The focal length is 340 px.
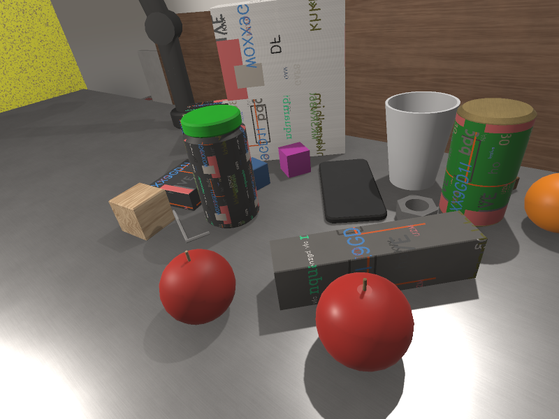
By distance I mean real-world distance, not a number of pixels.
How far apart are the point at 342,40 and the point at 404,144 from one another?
0.172m

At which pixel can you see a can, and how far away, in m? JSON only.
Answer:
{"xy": [485, 158], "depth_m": 0.318}

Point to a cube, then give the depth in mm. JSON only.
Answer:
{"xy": [142, 210], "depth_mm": 395}

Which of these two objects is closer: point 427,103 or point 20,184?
point 427,103

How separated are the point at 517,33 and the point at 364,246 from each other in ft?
2.163

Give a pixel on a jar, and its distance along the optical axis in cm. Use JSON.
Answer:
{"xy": [221, 165], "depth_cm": 35.9}

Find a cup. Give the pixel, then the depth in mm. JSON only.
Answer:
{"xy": [418, 136], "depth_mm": 388}

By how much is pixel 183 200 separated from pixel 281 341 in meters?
0.250

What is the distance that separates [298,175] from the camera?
50.5cm

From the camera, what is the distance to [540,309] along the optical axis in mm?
274

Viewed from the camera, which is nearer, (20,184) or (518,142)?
(518,142)

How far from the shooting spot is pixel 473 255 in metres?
0.290

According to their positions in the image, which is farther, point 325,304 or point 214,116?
point 214,116

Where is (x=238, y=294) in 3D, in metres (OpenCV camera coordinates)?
(-0.039, 0.082, 0.324)

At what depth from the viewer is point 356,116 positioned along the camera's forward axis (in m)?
0.973

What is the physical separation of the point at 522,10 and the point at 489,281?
2.031 feet

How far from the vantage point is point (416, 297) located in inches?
11.71

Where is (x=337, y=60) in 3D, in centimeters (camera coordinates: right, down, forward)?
(8.1, -20.8, 46.8)

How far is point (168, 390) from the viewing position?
25.3 centimetres

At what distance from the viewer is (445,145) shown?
0.407m

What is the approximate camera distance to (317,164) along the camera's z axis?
1.732ft
